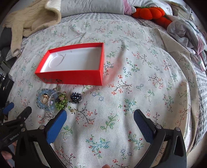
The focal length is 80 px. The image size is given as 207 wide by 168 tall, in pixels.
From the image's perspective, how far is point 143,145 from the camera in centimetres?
11.9

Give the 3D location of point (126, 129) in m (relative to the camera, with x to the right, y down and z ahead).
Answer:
(0.053, 0.087, 0.143)

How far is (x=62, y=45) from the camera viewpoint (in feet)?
0.920

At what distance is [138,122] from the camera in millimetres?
88

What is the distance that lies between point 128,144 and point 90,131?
8.2 centimetres

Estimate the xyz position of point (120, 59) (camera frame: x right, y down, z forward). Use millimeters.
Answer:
(56, -84, 223)

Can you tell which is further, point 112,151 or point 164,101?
point 164,101

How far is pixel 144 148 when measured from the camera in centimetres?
11.6

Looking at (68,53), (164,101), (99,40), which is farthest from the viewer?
(99,40)

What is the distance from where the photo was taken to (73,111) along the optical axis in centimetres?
16.6

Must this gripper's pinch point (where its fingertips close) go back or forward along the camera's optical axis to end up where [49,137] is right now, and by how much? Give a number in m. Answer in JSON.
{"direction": "back", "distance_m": 0.074}

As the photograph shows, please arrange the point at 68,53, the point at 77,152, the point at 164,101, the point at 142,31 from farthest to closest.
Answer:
1. the point at 142,31
2. the point at 68,53
3. the point at 164,101
4. the point at 77,152

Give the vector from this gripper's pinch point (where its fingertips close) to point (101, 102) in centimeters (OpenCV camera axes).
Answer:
(0.0, -0.3, 4.3)

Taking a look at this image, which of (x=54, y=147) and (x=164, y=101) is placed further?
(x=164, y=101)

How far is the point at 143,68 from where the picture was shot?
0.695ft

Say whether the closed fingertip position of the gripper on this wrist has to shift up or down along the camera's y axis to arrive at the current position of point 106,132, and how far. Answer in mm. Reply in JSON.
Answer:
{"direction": "down", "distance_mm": 52}

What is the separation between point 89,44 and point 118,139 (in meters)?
0.228

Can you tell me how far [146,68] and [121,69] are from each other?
0.086 meters

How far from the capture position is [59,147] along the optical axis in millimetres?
119

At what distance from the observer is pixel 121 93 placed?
0.183m

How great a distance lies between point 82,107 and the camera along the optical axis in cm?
16.9

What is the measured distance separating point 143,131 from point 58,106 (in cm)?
18.2

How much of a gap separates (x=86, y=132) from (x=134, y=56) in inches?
10.00

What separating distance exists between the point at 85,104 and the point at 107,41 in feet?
0.780

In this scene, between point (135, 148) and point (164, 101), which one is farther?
point (164, 101)

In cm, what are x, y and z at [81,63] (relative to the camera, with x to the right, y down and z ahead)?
(-4.5, -5.7, 17.7)

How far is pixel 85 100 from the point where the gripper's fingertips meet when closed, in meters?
0.057
